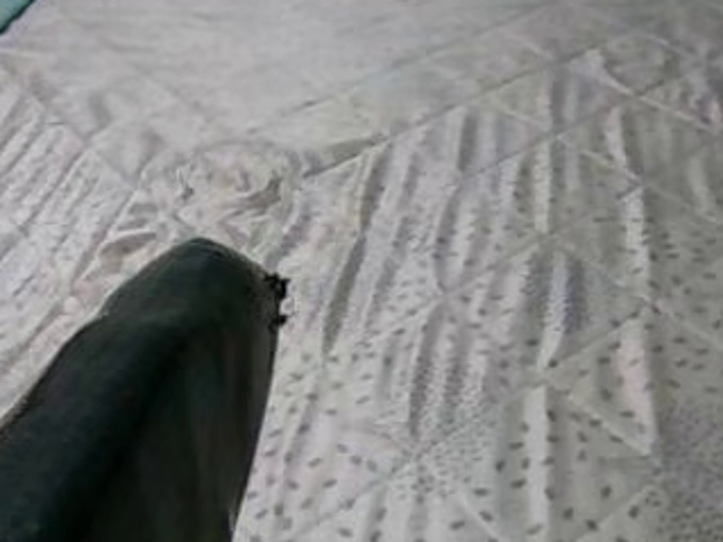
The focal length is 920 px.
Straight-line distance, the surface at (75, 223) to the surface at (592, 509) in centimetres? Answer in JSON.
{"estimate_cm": 46.7}
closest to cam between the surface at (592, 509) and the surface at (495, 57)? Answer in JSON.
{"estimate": "surface at (592, 509)"}
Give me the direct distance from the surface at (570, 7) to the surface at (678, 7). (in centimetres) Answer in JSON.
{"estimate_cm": 10.8}
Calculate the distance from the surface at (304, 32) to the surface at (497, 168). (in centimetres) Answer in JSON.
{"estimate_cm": 31.7}
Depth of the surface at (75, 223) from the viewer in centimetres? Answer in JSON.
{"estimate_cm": 75.8}
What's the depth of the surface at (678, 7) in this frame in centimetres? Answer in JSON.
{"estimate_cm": 87.7}
